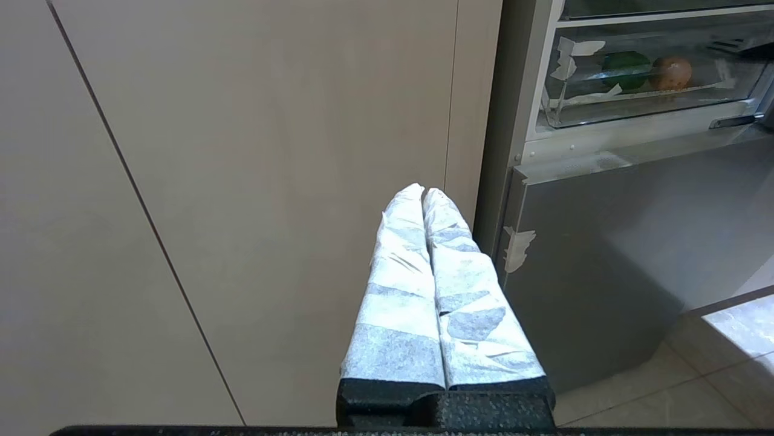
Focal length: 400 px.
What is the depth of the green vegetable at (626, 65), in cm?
69.7
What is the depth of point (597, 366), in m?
1.16
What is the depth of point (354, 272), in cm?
78.9
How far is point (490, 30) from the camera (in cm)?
55.8
